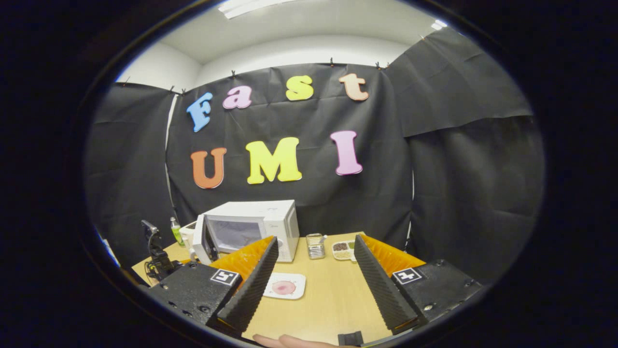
**Question:** Would the spot at pixel (244, 92) be farther from the viewpoint than the shallow white tray at (286, 286)?
**Answer:** Yes

**Question:** what depth is the spot at pixel (302, 181) at
**Answer:** 0.920 metres

**Question:** depth from camera for the spot at pixel (430, 189)
**Answer:** 0.709 metres

**Question:** please estimate depth for the spot at pixel (277, 87)
**Answer:** 0.899 metres

**Question:** Could you check if the spot at pixel (377, 190) is closer to the camera than 0.5 metres?
**Answer:** No

**Question:** Report the depth value at the spot at pixel (376, 80).
**Answer:** 0.882 metres

**Question:** I'd like the distance from the camera to the spot at pixel (272, 93).
**Answer:** 0.903 metres

